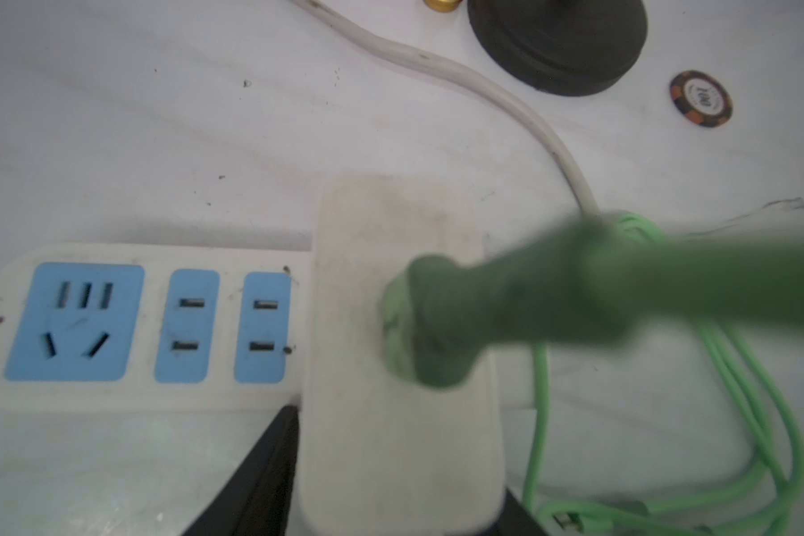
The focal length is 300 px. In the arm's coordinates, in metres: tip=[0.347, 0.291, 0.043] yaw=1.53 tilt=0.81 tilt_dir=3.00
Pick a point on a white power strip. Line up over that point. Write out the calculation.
White power strip: at (135, 393)
Going straight down, the gripper lands at: (359, 415)
Error right in the picture ≈ -0.071 m
Error up in the picture ≈ 0.009 m
Picture right, in the arm's axes = (cos(yaw), sin(yaw)) = (cos(1.53), sin(1.53)) = (0.041, 0.999)
Picture up, in the arm's axes = (-sin(yaw), cos(yaw)) = (-0.999, 0.041)
Move = error right * picture right + error up * picture up = -0.071 * (0.041, 0.999) + 0.009 * (-0.999, 0.041) = (-0.012, -0.071) m
New position = tip + move = (0.347, 0.291) + (-0.012, -0.071) = (0.335, 0.220) m
Distance to move = sqrt((-0.012)^2 + (-0.071)^2) = 0.072 m
Already lined up (within 0.02 m)? 0.072 >= 0.02, so no
